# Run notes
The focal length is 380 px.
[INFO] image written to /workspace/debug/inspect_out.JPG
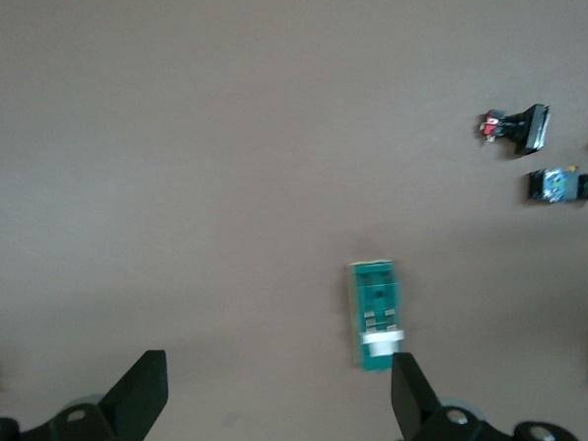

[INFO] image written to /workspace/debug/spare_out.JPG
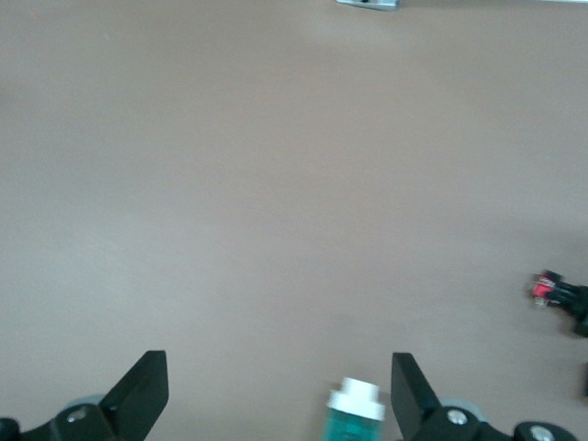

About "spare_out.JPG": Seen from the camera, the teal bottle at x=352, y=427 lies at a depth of 30.3 cm.
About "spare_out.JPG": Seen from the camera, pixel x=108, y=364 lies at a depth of 39.0 cm.
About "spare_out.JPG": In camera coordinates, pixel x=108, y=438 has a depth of 9.3 cm.
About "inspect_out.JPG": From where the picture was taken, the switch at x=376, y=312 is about 39.9 cm away.
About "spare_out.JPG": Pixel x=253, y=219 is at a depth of 43.0 cm.
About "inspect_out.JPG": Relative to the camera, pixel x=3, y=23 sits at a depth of 43.2 cm.
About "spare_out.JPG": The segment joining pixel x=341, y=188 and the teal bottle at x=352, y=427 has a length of 24.1 cm.
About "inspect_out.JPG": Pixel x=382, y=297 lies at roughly 39.8 cm from the camera.
